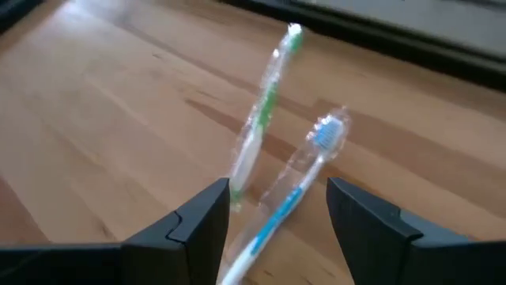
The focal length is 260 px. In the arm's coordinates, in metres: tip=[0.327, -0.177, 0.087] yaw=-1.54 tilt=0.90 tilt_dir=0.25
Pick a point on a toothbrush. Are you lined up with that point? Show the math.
Toothbrush: pixel (327, 138)
Where the gripper would land if lowered vertically: (305, 227)
Gap right in the image ≈ 0.025 m
Gap up in the image ≈ 0.070 m
Image right, in the arm's axes = (cos(yaw), sin(yaw)) = (cos(-1.54), sin(-1.54)) = (0.031, -1.000)
Image up, in the arm's axes = (-sin(yaw), cos(yaw)) = (1.000, 0.031)
Move = gap right * image right + gap up * image up = 0.025 * (0.031, -1.000) + 0.070 * (1.000, 0.031) = (0.071, -0.023) m
Goal = tip + move = (0.327, -0.177) + (0.071, -0.023) = (0.398, -0.200) m
Length of the move = sqrt(0.071^2 + (-0.023)^2) = 0.075 m
Lined up (within 0.02 m)? 0.075 >= 0.02, so no
